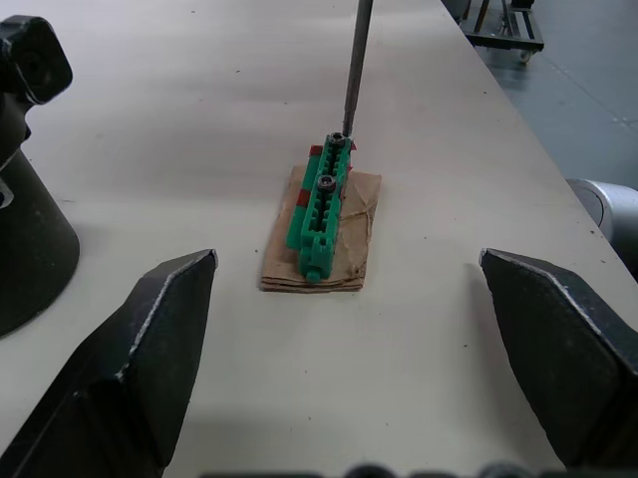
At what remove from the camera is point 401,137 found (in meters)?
0.156

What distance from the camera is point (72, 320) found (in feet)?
0.326

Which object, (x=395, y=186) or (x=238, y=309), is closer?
(x=238, y=309)

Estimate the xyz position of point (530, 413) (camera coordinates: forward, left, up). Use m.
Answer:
(0.084, -0.046, -0.039)

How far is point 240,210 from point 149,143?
0.054m

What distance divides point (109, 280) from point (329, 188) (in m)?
0.066

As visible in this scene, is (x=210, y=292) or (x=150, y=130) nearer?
(x=210, y=292)

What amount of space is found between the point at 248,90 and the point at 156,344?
143 mm

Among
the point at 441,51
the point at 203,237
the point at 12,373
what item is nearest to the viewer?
the point at 12,373

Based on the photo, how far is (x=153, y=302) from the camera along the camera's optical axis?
2.72 inches

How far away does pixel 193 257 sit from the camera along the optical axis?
9.2 centimetres

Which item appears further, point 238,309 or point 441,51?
point 441,51

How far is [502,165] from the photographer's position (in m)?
0.144

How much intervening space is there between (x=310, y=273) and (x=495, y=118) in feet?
0.389

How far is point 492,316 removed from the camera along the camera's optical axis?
0.101 metres

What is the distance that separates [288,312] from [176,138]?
0.298 ft

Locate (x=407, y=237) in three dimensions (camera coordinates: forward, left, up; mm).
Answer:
(120, -27, -1)

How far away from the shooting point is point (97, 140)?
151mm

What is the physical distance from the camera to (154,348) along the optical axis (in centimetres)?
6.4

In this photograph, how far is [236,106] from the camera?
171mm

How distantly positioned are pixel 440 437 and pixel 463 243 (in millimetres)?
57

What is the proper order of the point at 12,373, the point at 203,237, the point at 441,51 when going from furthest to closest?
1. the point at 441,51
2. the point at 203,237
3. the point at 12,373

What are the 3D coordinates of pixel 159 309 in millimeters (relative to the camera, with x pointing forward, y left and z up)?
(68, 28, -13)
